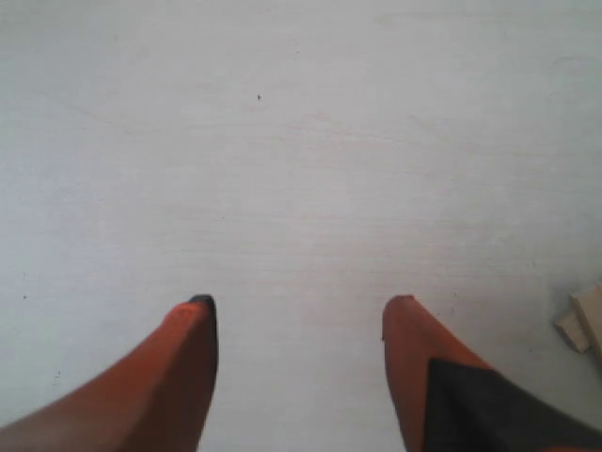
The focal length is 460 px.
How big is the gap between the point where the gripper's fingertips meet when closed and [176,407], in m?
0.042

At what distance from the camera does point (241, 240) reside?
23.5 centimetres

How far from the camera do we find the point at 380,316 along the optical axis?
235mm

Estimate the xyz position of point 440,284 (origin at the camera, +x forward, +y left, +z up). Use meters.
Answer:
(0.239, -0.073, -0.041)

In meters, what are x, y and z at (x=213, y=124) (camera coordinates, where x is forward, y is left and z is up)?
(0.242, 0.045, 0.042)

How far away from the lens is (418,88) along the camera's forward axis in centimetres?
25.4

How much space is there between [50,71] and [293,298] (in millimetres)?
170

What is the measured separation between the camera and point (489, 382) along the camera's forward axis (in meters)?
0.079

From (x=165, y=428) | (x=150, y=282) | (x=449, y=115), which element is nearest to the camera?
(x=165, y=428)

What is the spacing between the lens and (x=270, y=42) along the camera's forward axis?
9.88 inches

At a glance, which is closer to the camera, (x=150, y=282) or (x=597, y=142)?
(x=150, y=282)

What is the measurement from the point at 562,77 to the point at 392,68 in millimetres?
98

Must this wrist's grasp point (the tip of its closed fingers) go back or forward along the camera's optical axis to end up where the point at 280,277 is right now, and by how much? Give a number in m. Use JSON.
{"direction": "forward", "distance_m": 0.114}

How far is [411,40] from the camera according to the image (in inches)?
10.15

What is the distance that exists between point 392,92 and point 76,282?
188 millimetres

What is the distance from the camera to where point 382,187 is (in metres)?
0.244

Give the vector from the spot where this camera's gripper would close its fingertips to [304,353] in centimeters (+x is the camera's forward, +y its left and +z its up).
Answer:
(11.0, -0.1, -4.1)

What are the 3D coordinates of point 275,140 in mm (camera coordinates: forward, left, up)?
(244, 13, 34)

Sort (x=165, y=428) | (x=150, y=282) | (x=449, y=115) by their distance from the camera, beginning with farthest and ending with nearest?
(x=449, y=115) → (x=150, y=282) → (x=165, y=428)

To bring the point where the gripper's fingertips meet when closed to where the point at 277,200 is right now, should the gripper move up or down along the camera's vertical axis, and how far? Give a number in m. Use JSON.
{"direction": "up", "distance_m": 0.035}

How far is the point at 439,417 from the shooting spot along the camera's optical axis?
8.2cm

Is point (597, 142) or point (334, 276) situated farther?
point (597, 142)

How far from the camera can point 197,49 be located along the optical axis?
0.247 m

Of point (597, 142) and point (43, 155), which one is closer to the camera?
point (43, 155)

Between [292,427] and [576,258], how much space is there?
0.171 metres

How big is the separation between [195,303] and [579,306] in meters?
0.210

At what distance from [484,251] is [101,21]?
0.768 feet
